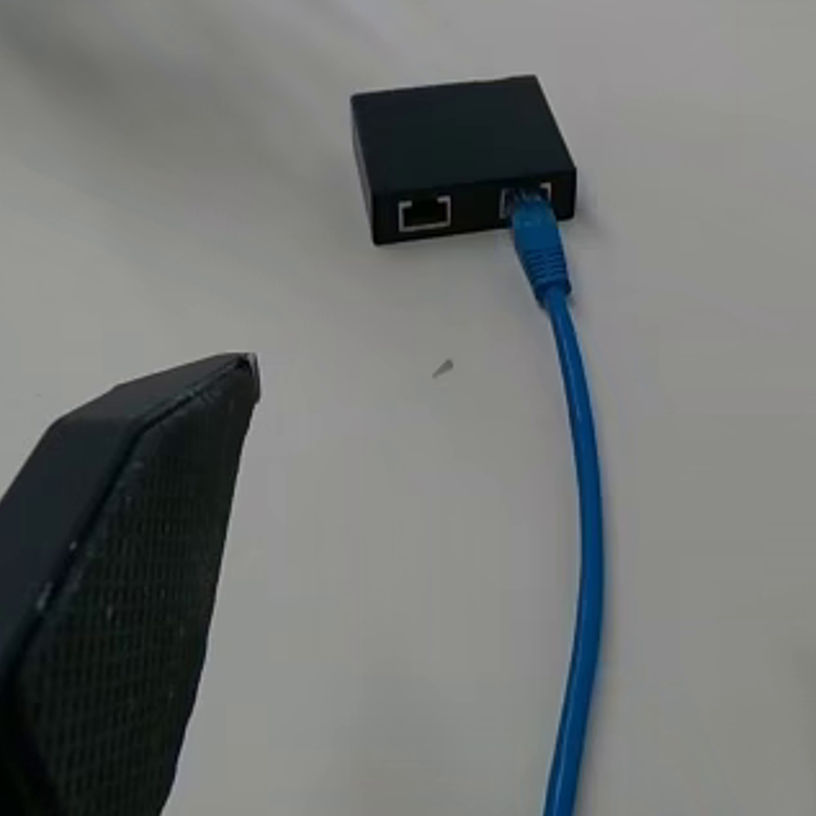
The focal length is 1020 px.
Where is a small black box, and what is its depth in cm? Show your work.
Position in the image: (444, 150)
Endpoints: (360, 170), (564, 143)
Size in the image = sqrt((564 - 360)^2 + (170 - 143)^2) = 206 px
Actual size: about 5.1 cm
Distance from the camera = focal length * actual size / size in the image = 1020 * 5.1 / 206 = 25.3 cm
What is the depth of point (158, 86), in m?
0.296
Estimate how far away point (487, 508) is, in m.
0.199
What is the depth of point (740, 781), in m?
0.162
